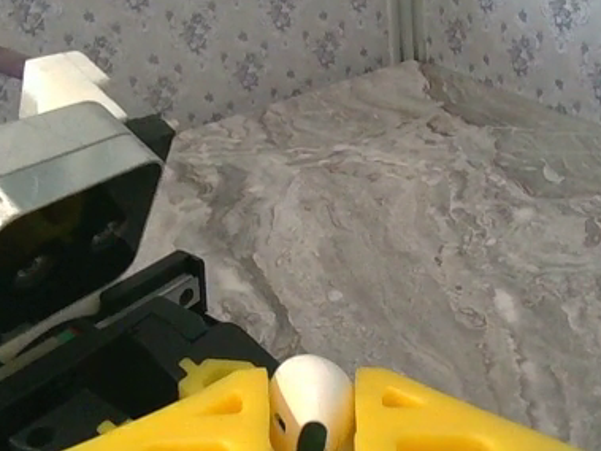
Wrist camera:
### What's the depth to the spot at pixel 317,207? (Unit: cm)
About 53.8 centimetres.

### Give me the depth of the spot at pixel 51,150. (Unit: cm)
About 11.6 centimetres.

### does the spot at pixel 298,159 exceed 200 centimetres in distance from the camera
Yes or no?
No.

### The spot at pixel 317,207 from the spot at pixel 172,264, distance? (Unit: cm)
About 34.7 centimetres.

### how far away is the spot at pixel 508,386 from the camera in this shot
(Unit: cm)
About 35.4 centimetres.

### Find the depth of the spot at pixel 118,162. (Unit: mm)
About 122 millimetres.

